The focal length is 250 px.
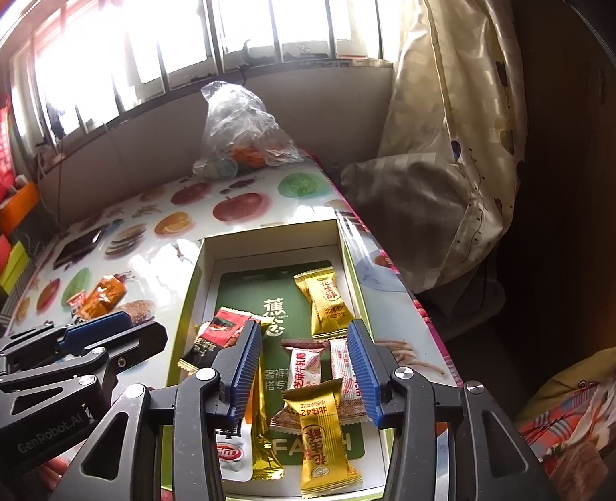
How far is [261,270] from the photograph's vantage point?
25.6cm

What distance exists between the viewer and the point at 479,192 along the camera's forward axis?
15.83 inches

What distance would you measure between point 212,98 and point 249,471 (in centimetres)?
52.1

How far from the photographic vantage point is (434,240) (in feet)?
1.587

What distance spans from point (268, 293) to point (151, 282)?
16.5 centimetres

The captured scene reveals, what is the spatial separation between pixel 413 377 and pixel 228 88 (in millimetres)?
478

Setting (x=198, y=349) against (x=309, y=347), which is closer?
(x=198, y=349)

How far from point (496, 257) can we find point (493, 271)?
49 mm

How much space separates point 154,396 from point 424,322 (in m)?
0.203

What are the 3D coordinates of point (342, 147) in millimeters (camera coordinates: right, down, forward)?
(93, -278, 621)

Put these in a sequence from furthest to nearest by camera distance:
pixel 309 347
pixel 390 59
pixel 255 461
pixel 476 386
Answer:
pixel 390 59 → pixel 309 347 → pixel 255 461 → pixel 476 386

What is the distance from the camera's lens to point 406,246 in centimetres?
52.7

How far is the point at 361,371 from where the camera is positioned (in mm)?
86

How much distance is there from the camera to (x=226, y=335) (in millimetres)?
157

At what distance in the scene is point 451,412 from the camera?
0.059m

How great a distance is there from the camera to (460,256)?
0.440 m

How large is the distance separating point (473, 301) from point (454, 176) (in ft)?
1.040

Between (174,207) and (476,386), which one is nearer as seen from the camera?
(476,386)

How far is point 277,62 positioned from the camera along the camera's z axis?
0.468m

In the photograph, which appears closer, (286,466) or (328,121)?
(286,466)

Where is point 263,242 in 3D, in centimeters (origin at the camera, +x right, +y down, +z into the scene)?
(-4.8, -0.9, 26.3)

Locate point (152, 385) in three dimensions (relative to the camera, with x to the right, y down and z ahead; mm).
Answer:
(-141, 120, 166)

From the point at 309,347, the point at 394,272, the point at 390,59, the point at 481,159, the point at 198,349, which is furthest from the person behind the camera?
the point at 390,59
